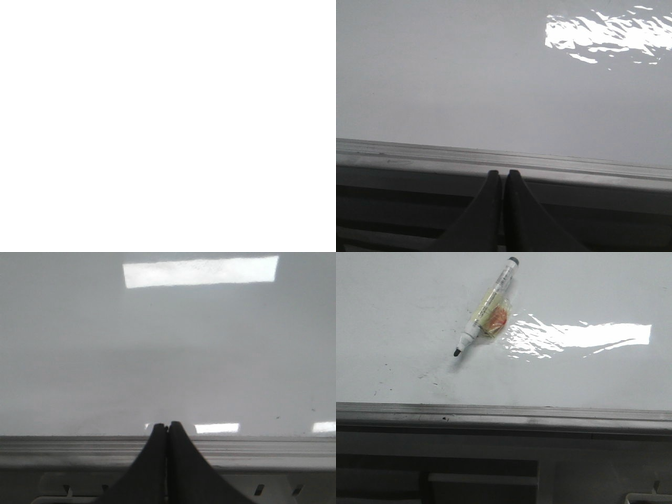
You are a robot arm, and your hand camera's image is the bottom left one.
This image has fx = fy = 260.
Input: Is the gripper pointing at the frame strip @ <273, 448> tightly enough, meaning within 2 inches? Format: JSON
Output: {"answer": false}
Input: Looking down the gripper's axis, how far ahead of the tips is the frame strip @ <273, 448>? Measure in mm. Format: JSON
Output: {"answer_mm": 34}
